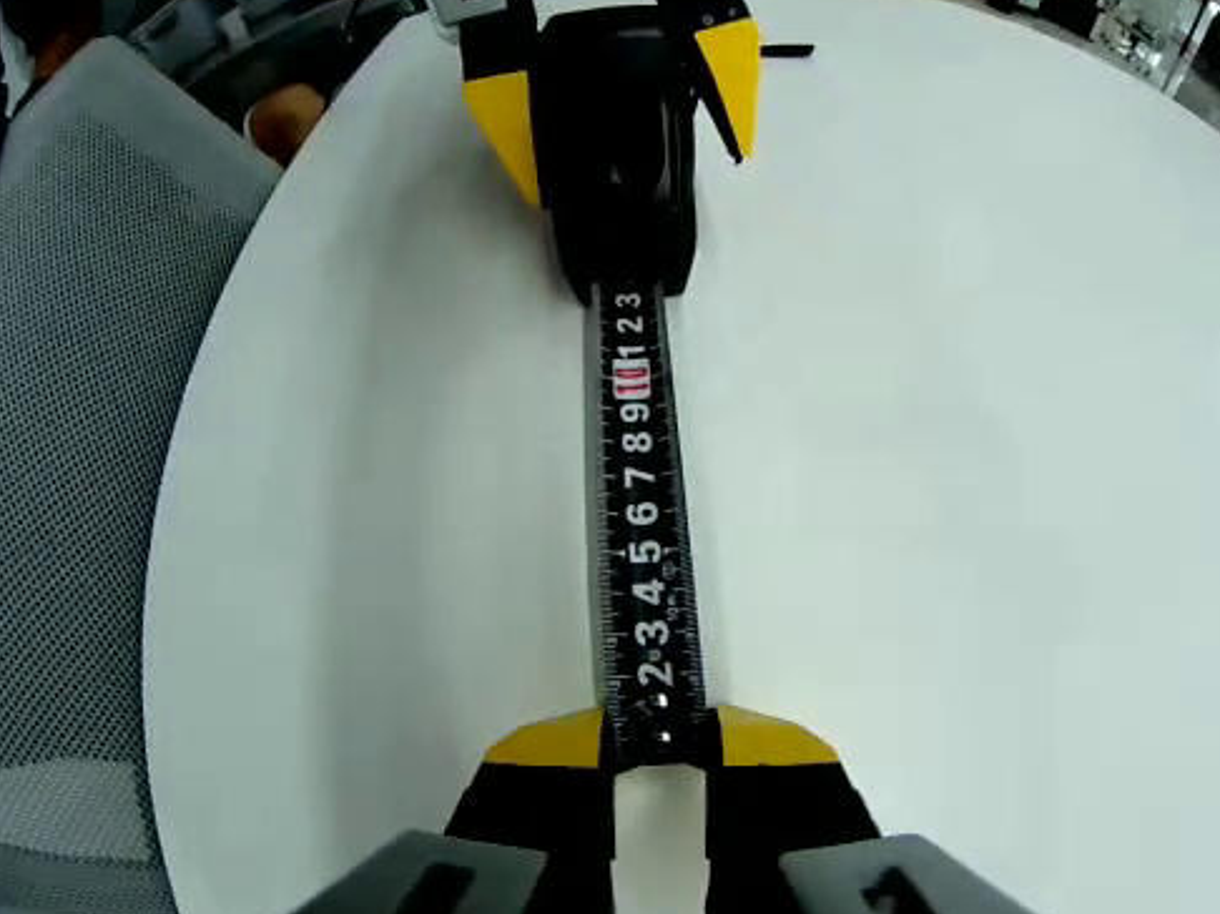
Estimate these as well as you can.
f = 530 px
> Measure the width of the tape measure from the image. [metres] Round it. Leave out the unit.
0.02
